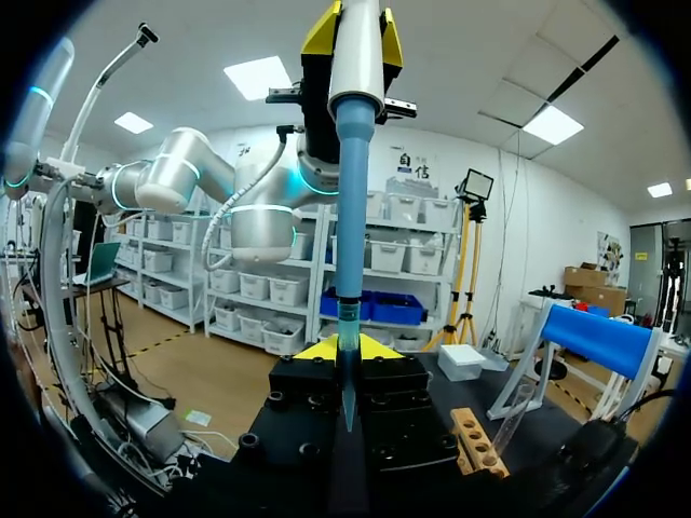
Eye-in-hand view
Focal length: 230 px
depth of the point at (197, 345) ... 5.7 feet
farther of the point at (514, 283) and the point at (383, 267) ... the point at (514, 283)
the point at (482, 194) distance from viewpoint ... 5.3 feet
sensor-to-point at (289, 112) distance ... 7.5 feet
